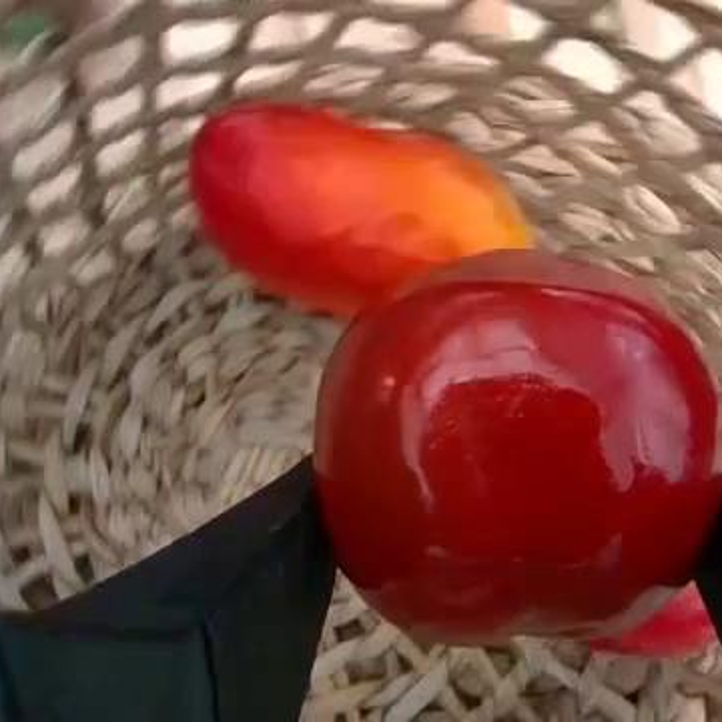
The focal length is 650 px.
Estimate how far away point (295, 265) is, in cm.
20.1
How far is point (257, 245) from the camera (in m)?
0.200
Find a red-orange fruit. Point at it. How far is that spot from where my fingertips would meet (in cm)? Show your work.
Where the fingertips would meet: pixel (518, 474), depth ≈ 10.9 cm
Red-orange fruit: pixel (351, 201), depth ≈ 19.5 cm
Ahead = object depth - fingertip depth = 19.5 - 10.9 = 8.6 cm
Right of the fingertips ≈ -4.2 cm
Down from the fingertips ≈ -6.7 cm
Total distance = √(ahead² + right² + down²) = √(8.6² + (-4.2)² + (-6.7)²) = 11.7 cm
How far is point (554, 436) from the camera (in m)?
0.080
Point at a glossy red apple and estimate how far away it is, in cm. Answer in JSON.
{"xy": [516, 442], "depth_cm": 8.0}
